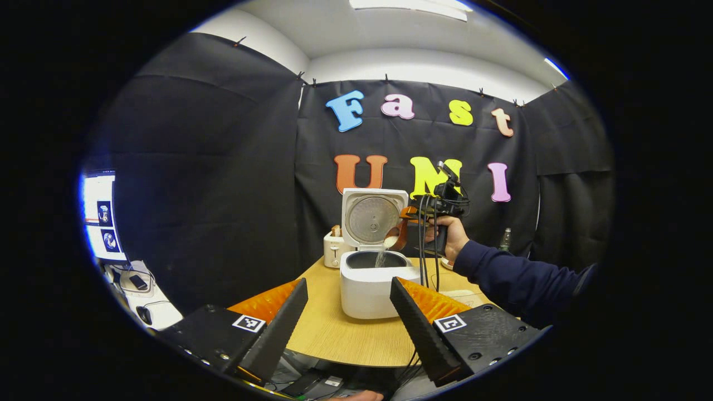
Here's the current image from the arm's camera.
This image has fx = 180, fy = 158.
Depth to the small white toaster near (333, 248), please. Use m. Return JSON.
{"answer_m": 0.742}

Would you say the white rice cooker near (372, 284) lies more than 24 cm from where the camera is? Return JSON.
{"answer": true}

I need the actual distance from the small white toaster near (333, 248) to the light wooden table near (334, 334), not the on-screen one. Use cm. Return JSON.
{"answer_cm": 44.3}

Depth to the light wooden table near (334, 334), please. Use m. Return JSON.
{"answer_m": 0.330}

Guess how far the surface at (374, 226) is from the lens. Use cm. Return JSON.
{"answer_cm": 63.5}

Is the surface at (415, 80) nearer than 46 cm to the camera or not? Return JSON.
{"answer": false}

